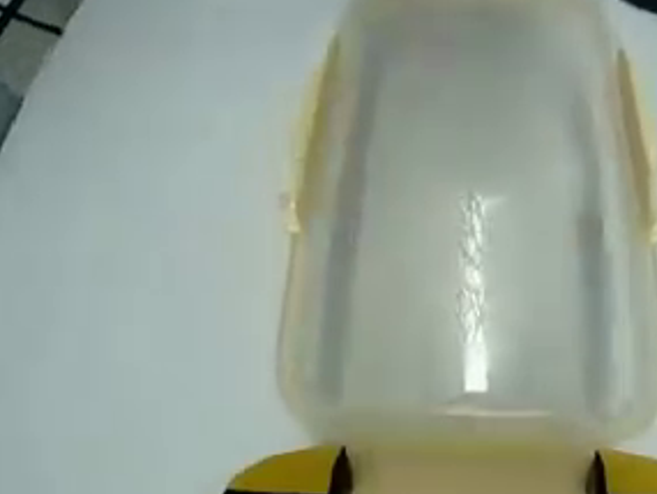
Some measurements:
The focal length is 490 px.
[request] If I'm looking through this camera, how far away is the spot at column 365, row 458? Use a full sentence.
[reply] Measured from the camera, the spot at column 365, row 458 is 124 millimetres away.
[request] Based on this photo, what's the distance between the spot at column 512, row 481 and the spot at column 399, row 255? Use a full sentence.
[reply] The 3D distance between the spot at column 512, row 481 and the spot at column 399, row 255 comes to 98 millimetres.
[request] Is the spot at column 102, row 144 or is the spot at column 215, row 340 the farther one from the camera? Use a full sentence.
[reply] Checking the spot at column 102, row 144 against the spot at column 215, row 340, the farther from the camera turns out to be the spot at column 102, row 144.
